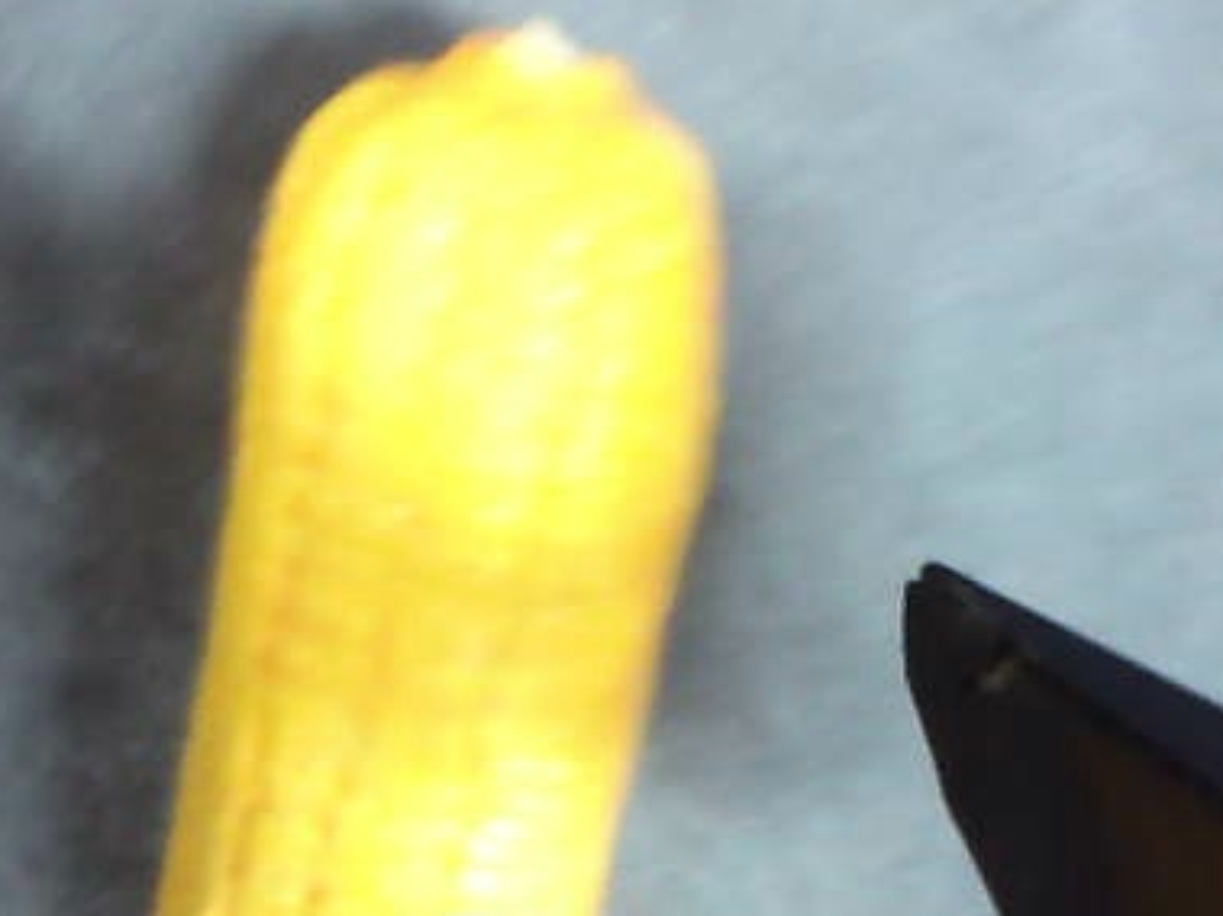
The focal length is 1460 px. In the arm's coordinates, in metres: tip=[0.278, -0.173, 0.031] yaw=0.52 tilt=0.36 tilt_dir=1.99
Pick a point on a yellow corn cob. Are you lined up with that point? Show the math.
Yellow corn cob: at (475, 404)
Where the gripper would land: (417, 621)
Error right in the image ≈ 0.005 m
Error up in the image ≈ 0.020 m
Image right, in the arm's axes = (cos(yaw), sin(yaw)) = (cos(0.52), sin(0.52)) = (0.868, 0.497)
Image up, in the arm's axes = (-sin(yaw), cos(yaw)) = (-0.497, 0.868)
Move = error right · image right + error up · image up = 0.005 · (0.868, 0.497) + 0.020 · (-0.497, 0.868) = (-0.006, 0.020) m
Target = tip + move = (0.278, -0.173) + (-0.006, 0.020) = (0.272, -0.153) m
Distance to move = √((-0.006)² + 0.020²) = 0.021 m
Lined up (within 0.02 m)? 0.021 ≥ 0.02, so no
